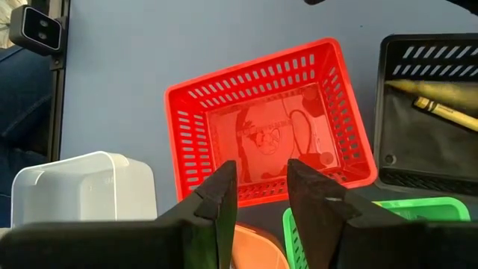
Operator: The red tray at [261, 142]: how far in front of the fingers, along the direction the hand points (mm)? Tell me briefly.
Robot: Roughly 129 mm.
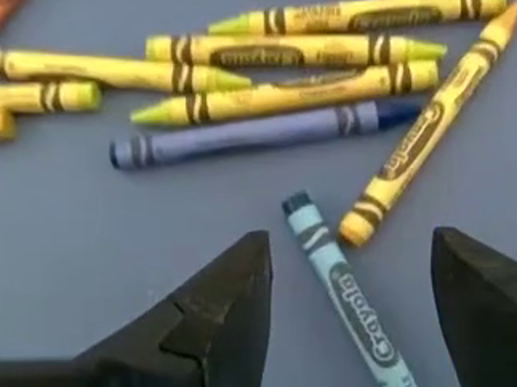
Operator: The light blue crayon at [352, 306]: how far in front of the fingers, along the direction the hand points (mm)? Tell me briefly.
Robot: Roughly 24 mm.
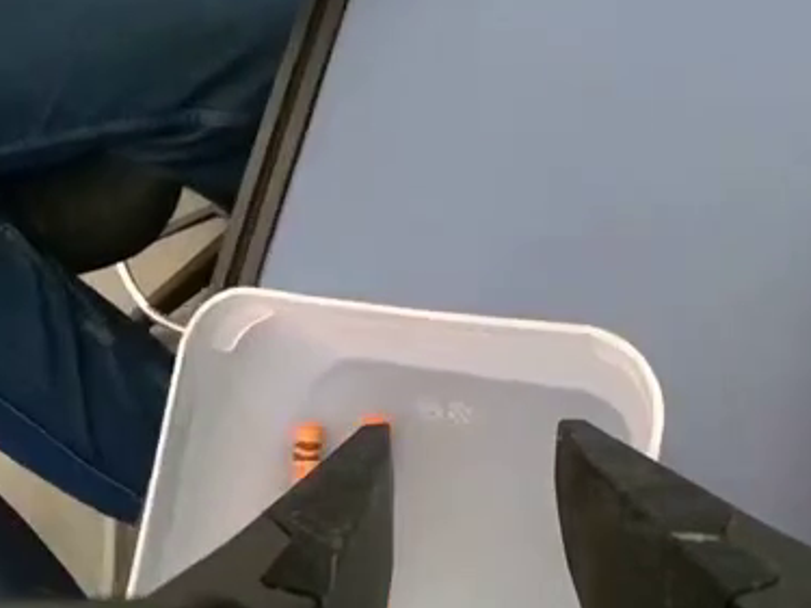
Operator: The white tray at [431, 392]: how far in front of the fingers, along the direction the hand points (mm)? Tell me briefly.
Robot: Roughly 117 mm.
